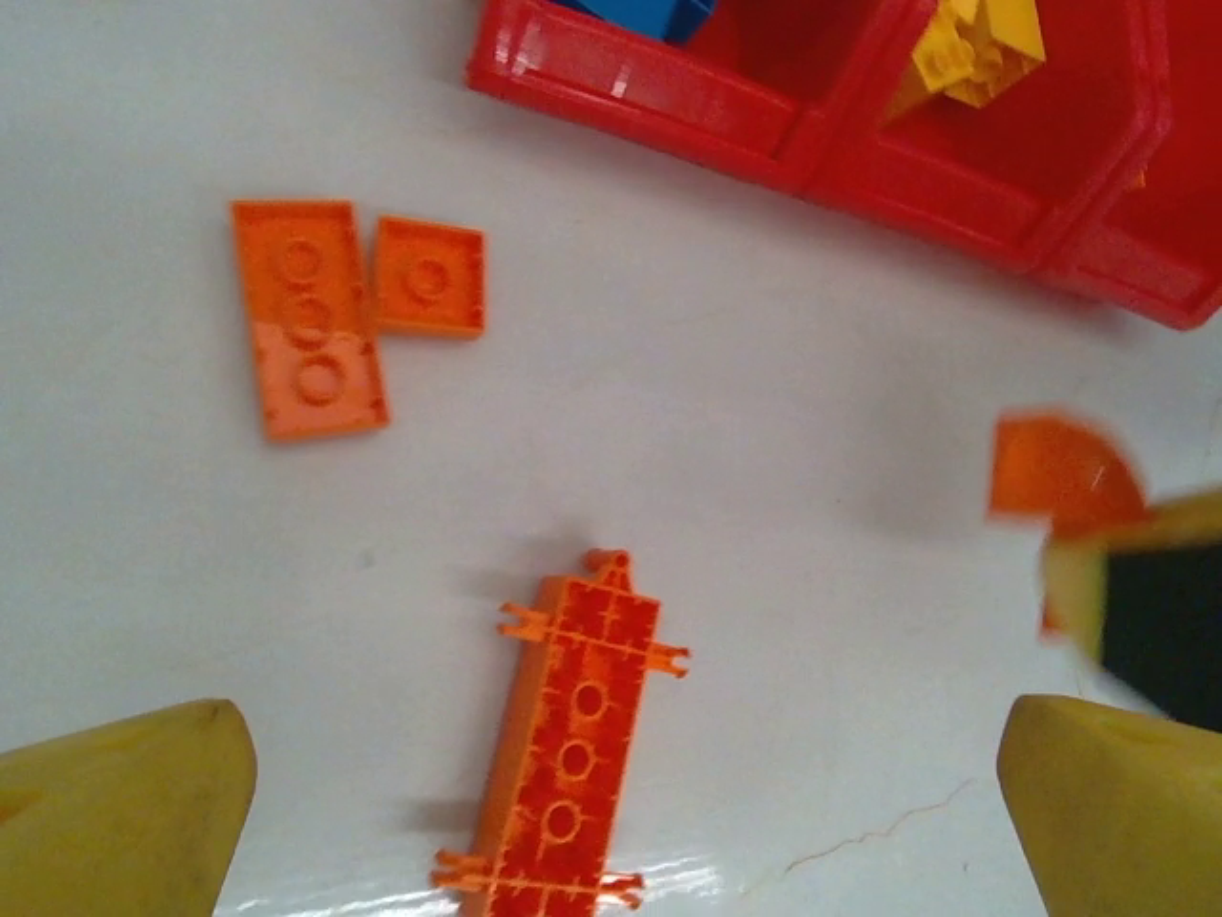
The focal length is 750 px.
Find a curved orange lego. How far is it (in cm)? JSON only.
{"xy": [1058, 469], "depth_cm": 21.4}
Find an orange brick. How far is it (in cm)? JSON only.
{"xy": [426, 262], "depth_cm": 21.9}
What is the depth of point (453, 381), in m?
0.228
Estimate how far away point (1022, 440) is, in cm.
21.4
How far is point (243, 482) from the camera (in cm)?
19.9
